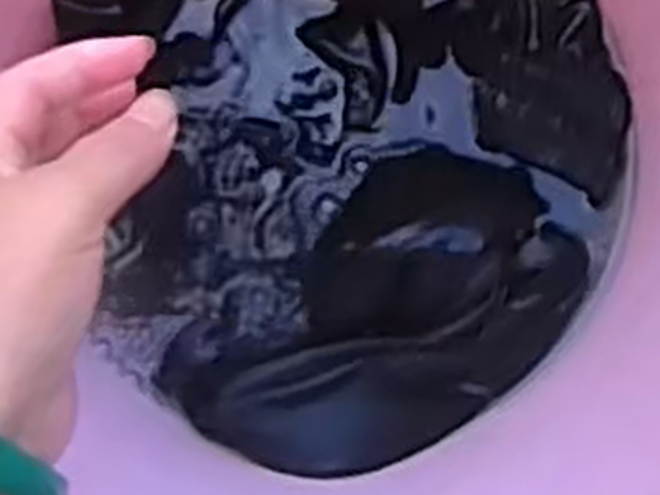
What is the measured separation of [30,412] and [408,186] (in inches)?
11.61

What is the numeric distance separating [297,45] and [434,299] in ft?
0.404

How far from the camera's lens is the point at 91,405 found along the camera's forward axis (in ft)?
1.942

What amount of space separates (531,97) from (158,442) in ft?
0.700

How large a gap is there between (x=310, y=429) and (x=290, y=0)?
182mm

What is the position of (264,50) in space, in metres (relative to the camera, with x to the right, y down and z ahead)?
(-0.028, -0.084, 0.605)

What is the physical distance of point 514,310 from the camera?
619 millimetres

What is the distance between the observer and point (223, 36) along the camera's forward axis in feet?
1.982

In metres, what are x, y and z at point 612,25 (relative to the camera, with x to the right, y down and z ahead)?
(0.120, -0.094, 0.605)

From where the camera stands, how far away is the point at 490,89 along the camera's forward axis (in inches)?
23.80

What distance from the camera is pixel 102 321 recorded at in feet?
2.023

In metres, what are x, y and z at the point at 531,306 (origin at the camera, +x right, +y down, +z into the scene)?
(0.088, 0.026, 0.621)

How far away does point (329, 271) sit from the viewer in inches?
23.80

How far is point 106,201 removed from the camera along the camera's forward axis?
1.164ft

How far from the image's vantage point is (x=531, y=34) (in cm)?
59.6

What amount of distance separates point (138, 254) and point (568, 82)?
20.1 centimetres

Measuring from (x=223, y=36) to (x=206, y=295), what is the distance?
0.371ft

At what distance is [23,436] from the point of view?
343mm

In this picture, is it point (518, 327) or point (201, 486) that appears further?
point (518, 327)
